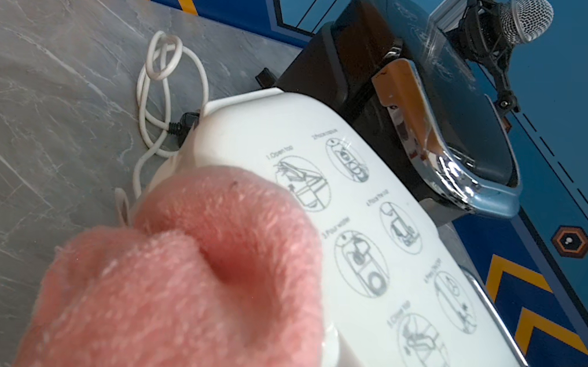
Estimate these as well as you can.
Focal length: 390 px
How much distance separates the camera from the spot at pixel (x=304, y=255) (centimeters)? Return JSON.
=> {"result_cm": 7.5}
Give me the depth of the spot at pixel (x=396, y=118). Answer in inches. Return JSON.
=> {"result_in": 11.1}
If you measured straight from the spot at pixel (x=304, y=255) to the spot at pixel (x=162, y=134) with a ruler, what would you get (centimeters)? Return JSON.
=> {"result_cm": 37.6}
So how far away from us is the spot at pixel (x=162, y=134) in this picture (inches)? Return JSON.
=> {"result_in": 16.3}
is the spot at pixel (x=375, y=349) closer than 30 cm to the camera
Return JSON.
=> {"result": true}
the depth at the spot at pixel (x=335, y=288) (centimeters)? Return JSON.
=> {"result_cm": 12.7}
